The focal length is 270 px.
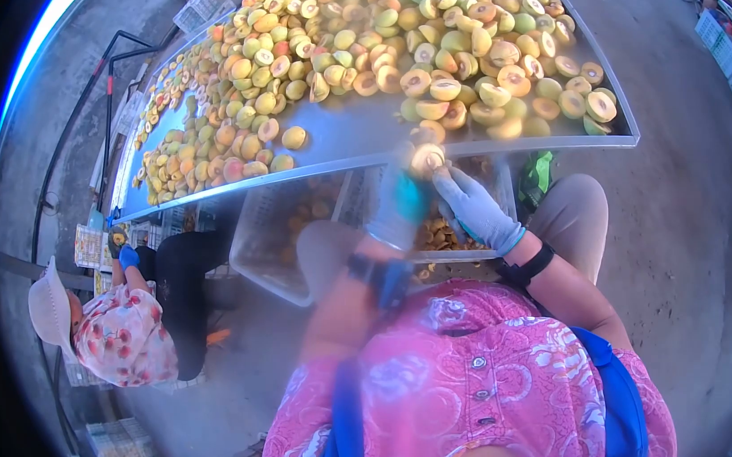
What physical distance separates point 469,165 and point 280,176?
49.0cm

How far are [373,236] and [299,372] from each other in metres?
0.209

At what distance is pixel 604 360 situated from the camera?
6.68 inches

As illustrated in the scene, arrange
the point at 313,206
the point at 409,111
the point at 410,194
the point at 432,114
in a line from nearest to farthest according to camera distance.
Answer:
the point at 410,194
the point at 432,114
the point at 409,111
the point at 313,206

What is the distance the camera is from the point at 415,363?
235 mm

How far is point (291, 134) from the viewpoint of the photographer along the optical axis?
58.9 cm

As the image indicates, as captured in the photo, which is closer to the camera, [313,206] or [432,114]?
[432,114]

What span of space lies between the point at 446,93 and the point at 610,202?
682 mm

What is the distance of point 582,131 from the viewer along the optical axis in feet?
1.246

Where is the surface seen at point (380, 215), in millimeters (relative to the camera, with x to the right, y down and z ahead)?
(20, -18, 385)

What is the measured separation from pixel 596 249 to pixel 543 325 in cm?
19.8

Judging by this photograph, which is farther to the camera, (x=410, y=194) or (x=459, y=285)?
(x=459, y=285)

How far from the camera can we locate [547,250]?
30.1cm

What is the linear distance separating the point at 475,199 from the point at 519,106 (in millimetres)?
247

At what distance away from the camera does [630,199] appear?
1.904ft

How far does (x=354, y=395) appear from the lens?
21.0 cm

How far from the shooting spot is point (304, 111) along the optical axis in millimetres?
637

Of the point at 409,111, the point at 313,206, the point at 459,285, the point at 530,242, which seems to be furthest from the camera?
the point at 313,206

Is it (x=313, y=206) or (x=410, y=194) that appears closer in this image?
(x=410, y=194)

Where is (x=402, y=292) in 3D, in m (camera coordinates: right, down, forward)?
(0.046, 0.085, 0.353)

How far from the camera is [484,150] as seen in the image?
39.9 centimetres

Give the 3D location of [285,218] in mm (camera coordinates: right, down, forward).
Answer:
(-303, -34, 999)

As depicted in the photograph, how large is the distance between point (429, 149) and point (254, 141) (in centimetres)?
47.5
